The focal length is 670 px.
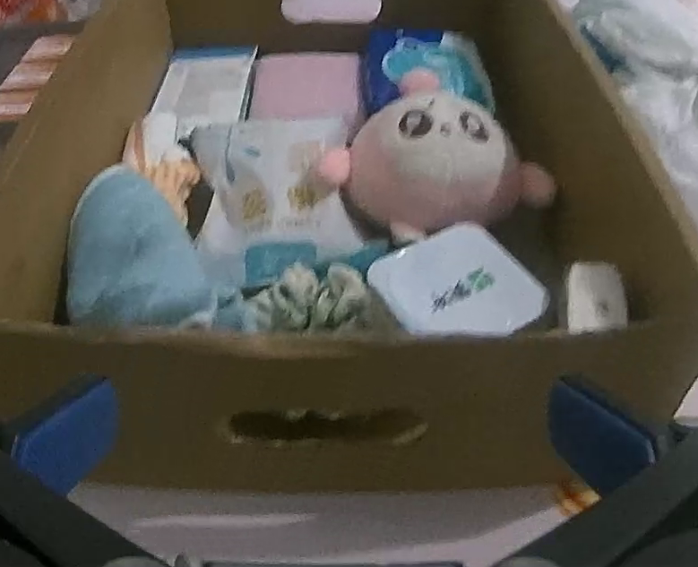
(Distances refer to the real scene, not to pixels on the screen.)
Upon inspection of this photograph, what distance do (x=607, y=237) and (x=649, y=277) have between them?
0.153 ft

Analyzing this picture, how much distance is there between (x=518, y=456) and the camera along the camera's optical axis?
27.2 cm

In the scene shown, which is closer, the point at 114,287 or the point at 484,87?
the point at 114,287

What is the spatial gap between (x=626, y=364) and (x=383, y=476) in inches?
4.46

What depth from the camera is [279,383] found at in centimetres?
22.9

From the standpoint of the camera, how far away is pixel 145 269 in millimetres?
272

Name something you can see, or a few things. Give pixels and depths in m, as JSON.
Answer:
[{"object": "pink plush toy", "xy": [440, 159], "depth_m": 0.353}, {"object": "brown cardboard box", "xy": [328, 383], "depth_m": 0.229}, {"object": "white case", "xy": [454, 279], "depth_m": 0.298}, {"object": "blue cloth", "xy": [133, 264], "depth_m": 0.281}]

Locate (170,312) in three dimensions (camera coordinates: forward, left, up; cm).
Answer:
(24.4, 6.6, -1.1)

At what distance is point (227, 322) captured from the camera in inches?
9.25

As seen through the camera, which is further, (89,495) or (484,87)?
(484,87)

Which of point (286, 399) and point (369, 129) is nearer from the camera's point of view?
point (286, 399)

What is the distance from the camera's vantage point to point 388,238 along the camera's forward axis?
0.380 m

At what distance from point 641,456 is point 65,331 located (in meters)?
0.182

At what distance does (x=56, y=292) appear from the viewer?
1.024 feet

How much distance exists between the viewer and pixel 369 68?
1.525 ft

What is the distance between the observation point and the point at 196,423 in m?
0.249

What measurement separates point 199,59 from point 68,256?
0.257 metres

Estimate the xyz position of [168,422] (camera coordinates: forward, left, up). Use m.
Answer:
(0.248, 0.068, -0.054)
